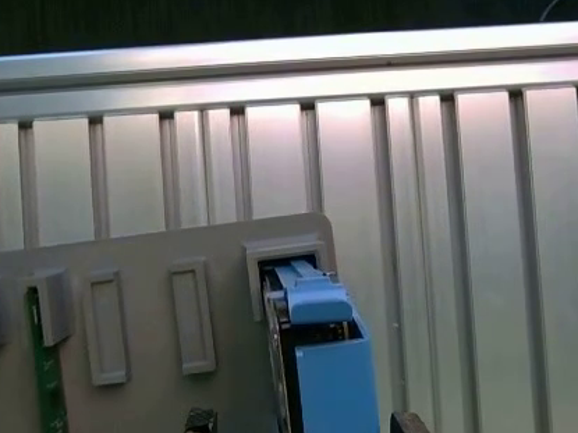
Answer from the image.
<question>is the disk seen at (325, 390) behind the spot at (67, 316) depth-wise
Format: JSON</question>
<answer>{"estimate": false}</answer>
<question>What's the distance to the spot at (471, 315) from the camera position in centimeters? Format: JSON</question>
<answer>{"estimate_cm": 31.3}</answer>
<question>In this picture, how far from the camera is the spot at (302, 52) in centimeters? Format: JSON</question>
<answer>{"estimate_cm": 30.3}</answer>
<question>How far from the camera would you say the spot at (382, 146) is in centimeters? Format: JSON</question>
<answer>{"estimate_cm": 31.1}</answer>
